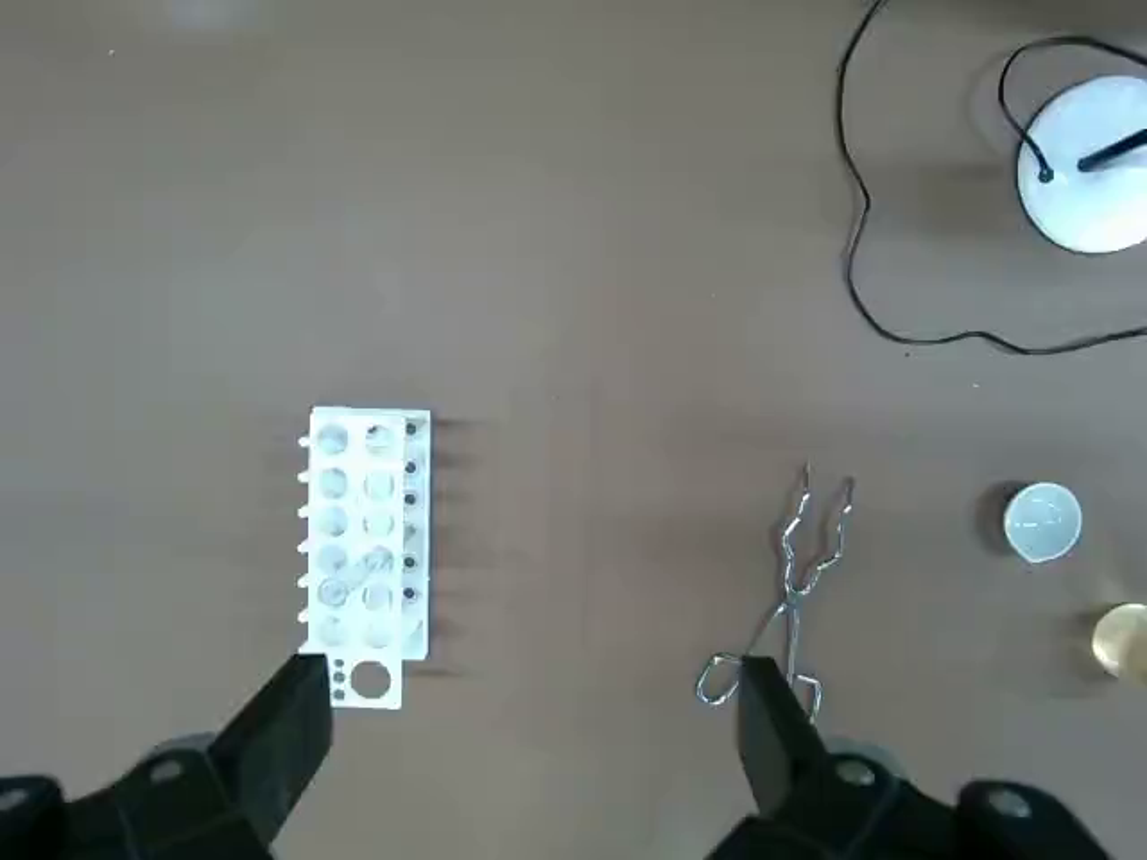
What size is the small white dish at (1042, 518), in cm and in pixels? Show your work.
Physical size ~ 6.8 cm
Edges: (1043, 482), (1043, 561)
Apparent size = 561 - 482 = 79 px
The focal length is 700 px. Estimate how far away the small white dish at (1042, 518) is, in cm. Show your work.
Depth = focal length * physical size / apparent size = 700 * 6.8 / 79 = 60.3 cm
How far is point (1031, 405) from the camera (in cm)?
59.6
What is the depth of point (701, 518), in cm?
60.6
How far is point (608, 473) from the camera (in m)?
0.602
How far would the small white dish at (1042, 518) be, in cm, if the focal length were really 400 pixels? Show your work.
Depth = focal length * physical size / apparent size = 400 * 6.8 / 79 = 34.4 cm
